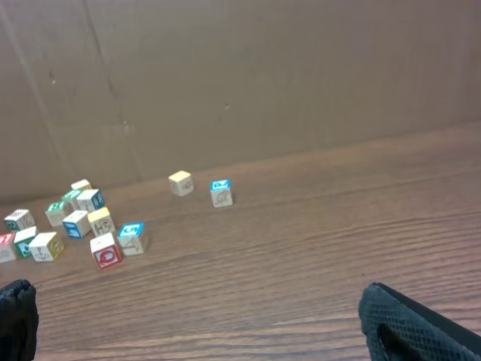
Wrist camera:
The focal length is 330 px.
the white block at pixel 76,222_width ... 3.6 centimetres
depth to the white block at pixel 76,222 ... 48.5 centimetres
